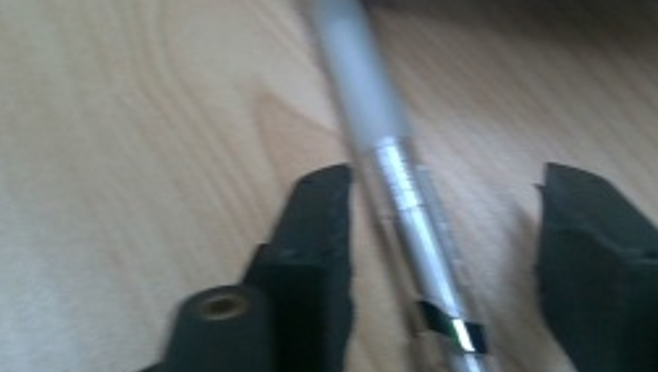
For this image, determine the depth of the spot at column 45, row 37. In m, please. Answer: 0.140 meters
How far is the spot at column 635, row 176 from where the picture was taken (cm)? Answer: 11.0 centimeters
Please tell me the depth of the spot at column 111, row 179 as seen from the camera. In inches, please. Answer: 4.9 inches
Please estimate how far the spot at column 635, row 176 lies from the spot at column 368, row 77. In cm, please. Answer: 5.9 centimeters
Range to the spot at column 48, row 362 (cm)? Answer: 11.2 centimeters
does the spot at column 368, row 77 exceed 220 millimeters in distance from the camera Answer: no
